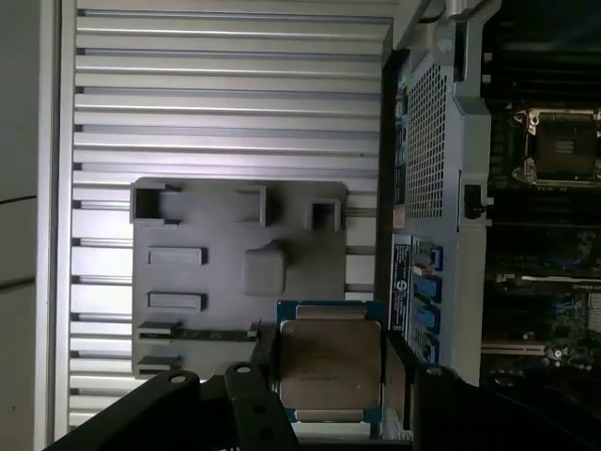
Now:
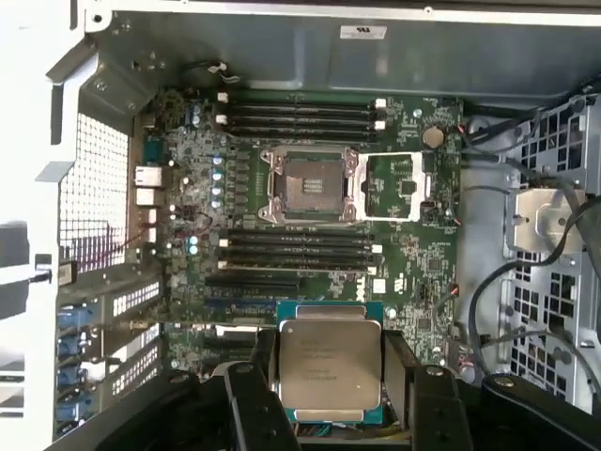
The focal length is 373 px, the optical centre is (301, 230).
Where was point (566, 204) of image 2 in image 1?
out of view
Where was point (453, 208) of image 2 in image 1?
out of view
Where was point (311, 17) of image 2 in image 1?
out of view
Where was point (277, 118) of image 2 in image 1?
[530, 80]
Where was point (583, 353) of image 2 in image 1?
out of view
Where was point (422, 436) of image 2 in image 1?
on the gripper
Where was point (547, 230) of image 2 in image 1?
out of view
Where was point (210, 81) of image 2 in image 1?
hidden
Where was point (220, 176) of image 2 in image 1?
hidden
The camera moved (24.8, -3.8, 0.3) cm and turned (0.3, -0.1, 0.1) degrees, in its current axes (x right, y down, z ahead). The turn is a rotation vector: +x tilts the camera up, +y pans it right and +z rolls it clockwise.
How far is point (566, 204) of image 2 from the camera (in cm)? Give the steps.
In image 1: out of view, so can't triangulate
Depth by eye ~ 28.0 cm
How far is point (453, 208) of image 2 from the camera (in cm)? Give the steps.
In image 1: out of view, so can't triangulate
Depth by eye ~ 35.7 cm
